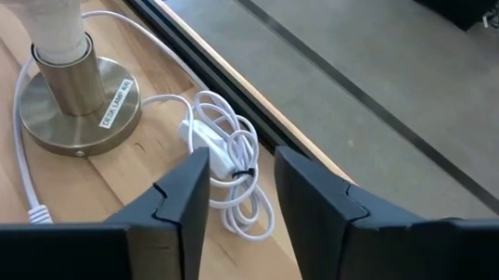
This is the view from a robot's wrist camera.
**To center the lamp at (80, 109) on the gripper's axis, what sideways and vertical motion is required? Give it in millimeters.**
123 left, 28 down

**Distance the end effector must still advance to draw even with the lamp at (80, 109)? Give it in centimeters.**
13.0

